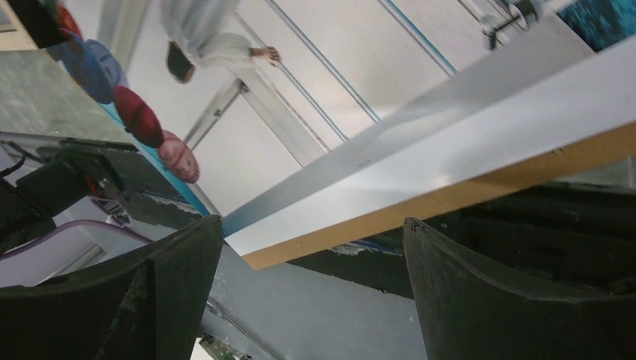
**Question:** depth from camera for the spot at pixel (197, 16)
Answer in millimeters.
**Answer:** Maybe 186 millimeters.

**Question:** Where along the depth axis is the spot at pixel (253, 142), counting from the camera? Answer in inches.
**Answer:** The camera is 9 inches from the spot at pixel (253, 142).

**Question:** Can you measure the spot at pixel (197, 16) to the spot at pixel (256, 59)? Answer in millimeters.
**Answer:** ~44 millimeters

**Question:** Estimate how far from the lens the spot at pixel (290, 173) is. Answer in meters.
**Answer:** About 0.23 meters from the camera.

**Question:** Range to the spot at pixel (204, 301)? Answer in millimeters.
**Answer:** 127 millimeters.

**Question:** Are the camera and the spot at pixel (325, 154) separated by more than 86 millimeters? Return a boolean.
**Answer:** True

